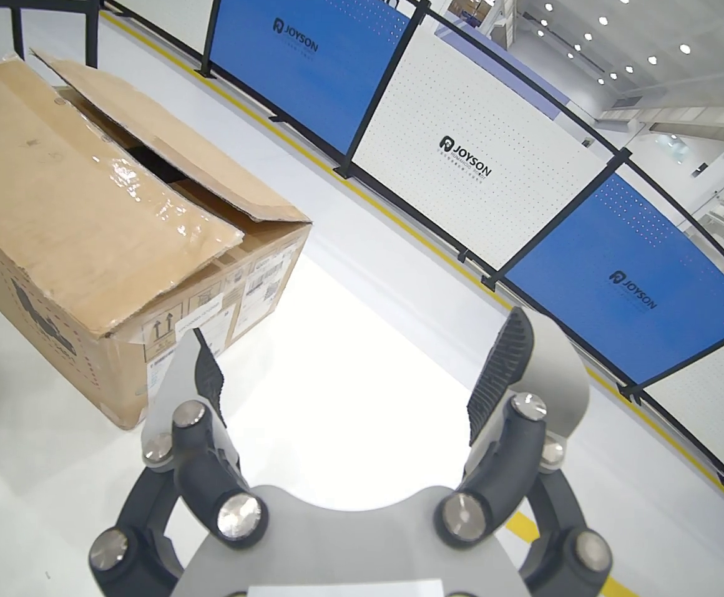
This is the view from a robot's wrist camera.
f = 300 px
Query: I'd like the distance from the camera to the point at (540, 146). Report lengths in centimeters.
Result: 186.4cm
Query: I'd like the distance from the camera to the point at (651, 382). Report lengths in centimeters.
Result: 225.3cm
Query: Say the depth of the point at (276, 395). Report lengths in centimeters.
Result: 37.0cm
